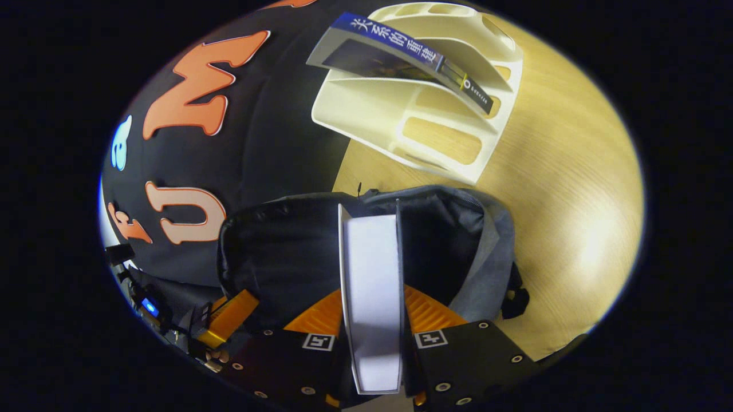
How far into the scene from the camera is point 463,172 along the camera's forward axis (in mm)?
239

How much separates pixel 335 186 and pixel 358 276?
1.764ft

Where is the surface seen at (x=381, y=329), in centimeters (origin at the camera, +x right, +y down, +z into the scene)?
(0.8, 8.5, 9.2)

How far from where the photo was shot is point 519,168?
0.543 ft

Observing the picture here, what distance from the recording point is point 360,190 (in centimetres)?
48.5

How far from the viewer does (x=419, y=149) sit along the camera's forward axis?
310 millimetres

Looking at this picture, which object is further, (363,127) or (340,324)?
(363,127)

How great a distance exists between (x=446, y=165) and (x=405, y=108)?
0.172 meters

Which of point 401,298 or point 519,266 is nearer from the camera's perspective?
point 401,298

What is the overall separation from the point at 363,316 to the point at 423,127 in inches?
13.34

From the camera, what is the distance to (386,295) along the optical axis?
0.329 feet

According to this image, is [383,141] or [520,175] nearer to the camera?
[520,175]

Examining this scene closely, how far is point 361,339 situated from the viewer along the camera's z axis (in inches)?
3.56

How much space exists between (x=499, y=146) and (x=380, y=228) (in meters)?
0.213

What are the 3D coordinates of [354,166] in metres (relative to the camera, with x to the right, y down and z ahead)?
(-0.039, -0.142, 0.516)

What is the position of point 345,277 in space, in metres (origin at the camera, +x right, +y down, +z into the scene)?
(-0.015, 0.047, 0.107)

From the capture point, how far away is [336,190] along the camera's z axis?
609 mm

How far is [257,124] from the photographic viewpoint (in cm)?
35.4

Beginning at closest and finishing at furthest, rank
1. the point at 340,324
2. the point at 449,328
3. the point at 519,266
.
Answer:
the point at 449,328
the point at 340,324
the point at 519,266

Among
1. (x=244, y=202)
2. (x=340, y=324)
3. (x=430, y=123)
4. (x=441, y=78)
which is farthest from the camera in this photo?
(x=244, y=202)

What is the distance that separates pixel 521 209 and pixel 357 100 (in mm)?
326

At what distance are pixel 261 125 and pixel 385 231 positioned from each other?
45.6 cm

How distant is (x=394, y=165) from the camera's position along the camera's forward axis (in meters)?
0.379
